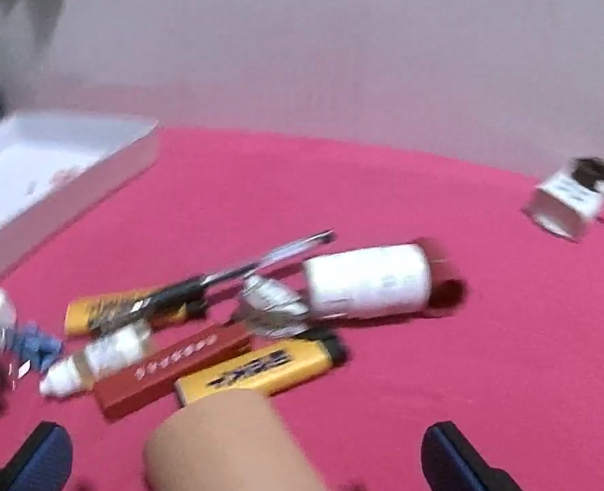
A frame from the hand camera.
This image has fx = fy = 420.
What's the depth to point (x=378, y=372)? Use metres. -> 0.197 metres
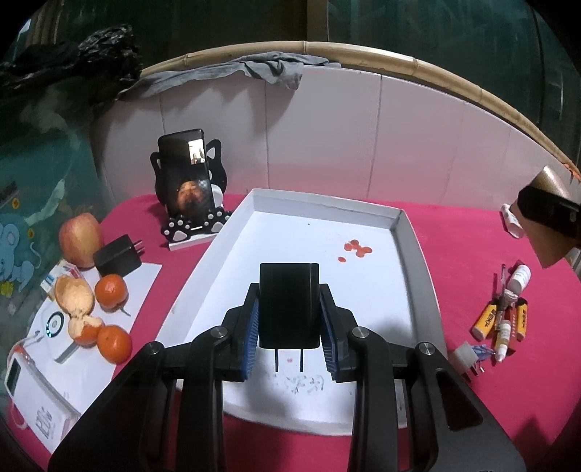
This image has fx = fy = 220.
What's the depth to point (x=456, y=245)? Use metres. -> 0.313 metres
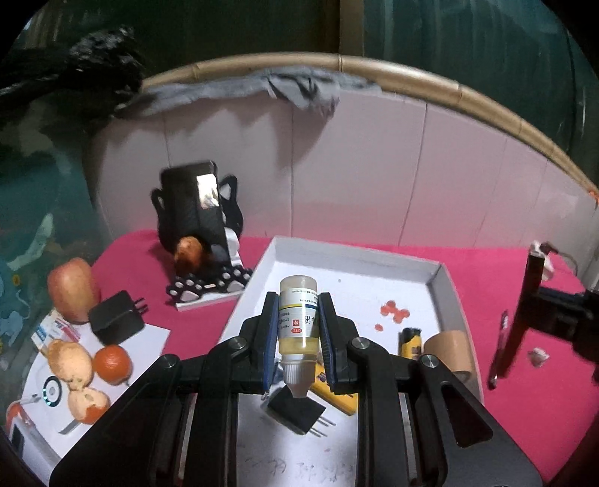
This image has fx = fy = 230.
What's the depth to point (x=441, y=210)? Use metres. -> 0.348 metres
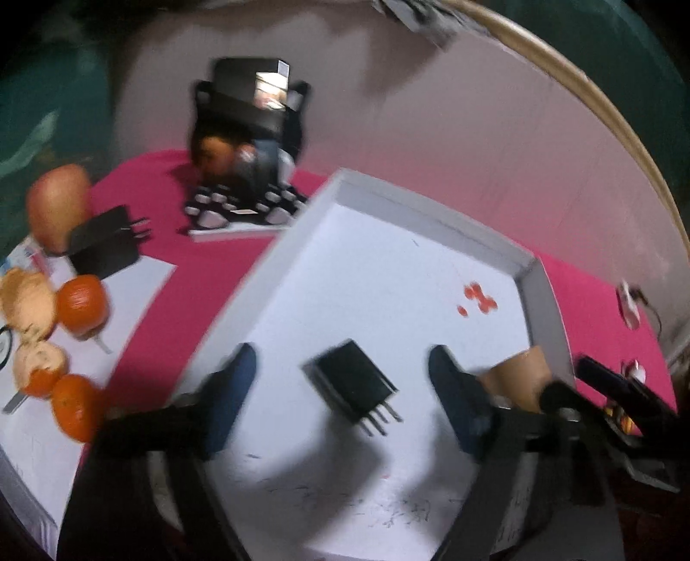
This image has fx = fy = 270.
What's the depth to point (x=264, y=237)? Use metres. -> 0.224 metres
